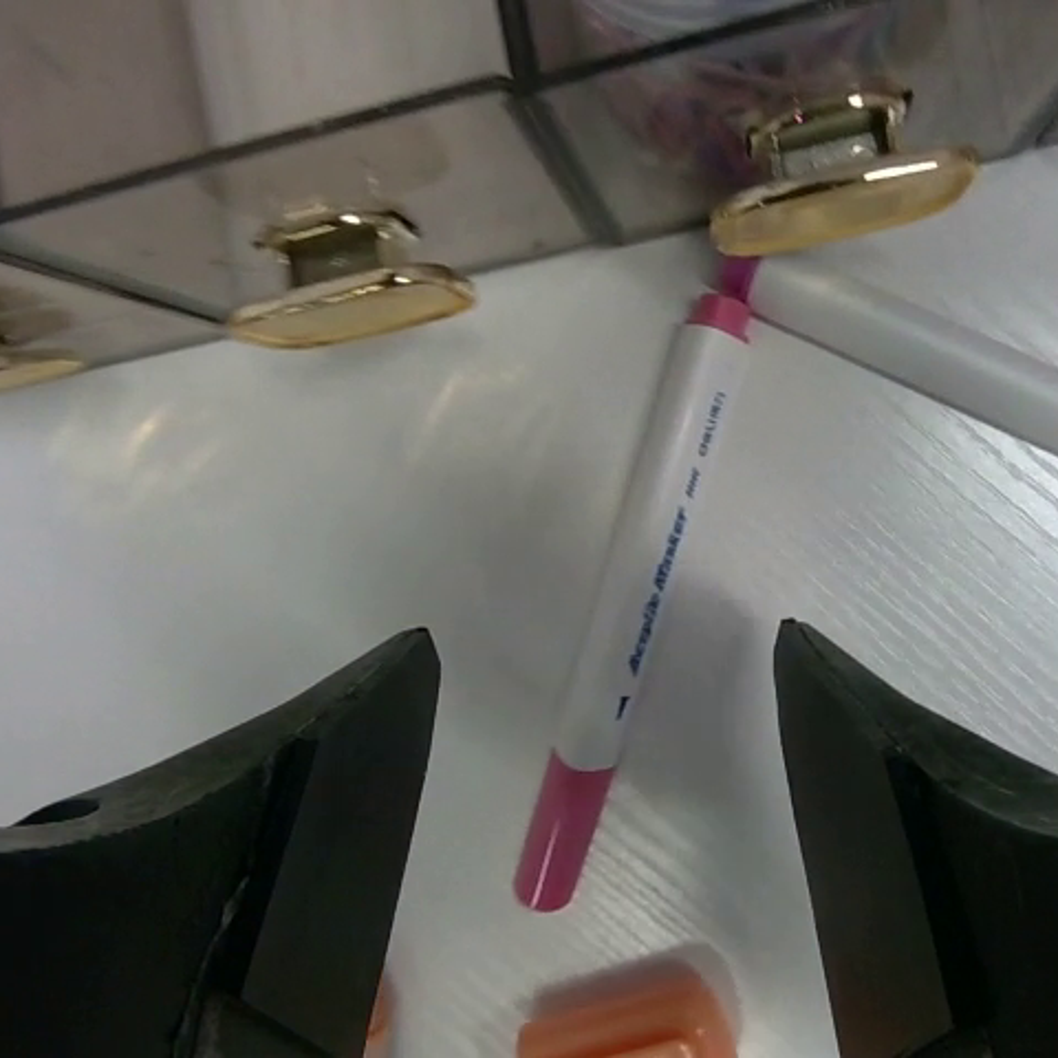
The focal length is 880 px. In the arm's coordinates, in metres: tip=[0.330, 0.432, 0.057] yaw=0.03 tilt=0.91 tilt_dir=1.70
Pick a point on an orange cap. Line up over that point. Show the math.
Orange cap: pixel (666, 1019)
Going straight down, the gripper lands at: (624, 636)
Error right in the image ≈ 0.008 m
Error up in the image ≈ -0.072 m
Image right, in the arm's axes = (cos(yaw), sin(yaw)) = (cos(0.03), sin(0.03)) = (1.000, 0.030)
Image up, in the arm's axes = (-sin(yaw), cos(yaw)) = (-0.030, 1.000)
Move = error right × image right + error up × image up = 0.008 × (1.000, 0.030) + (-0.072) × (-0.030, 1.000) = (0.010, -0.072) m
Goal = tip + move = (0.330, 0.432) + (0.010, -0.072) = (0.340, 0.360) m
Length of the move = √(0.010² + (-0.072)²) = 0.073 m
Lined up before moving (within 0.02 m)? 0.073 ≥ 0.02, so no
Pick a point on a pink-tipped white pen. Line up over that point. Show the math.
Pink-tipped white pen: pixel (706, 364)
Going straight down, the gripper lands at: (624, 636)
Error right in the image ≈ 0.017 m
Error up in the image ≈ 0.053 m
Image right, in the arm's axes = (cos(yaw), sin(yaw)) = (cos(0.03), sin(0.03)) = (1.000, 0.030)
Image up, in the arm's axes = (-sin(yaw), cos(yaw)) = (-0.030, 1.000)
Move = error right × image right + error up × image up = 0.017 × (1.000, 0.030) + 0.053 × (-0.030, 1.000) = (0.015, 0.054) m
Goal = tip + move = (0.330, 0.432) + (0.015, 0.054) = (0.345, 0.486) m
Length of the move = √(0.015² + 0.054²) = 0.056 m
Lined up before moving (within 0.02 m)? 0.056 ≥ 0.02, so no
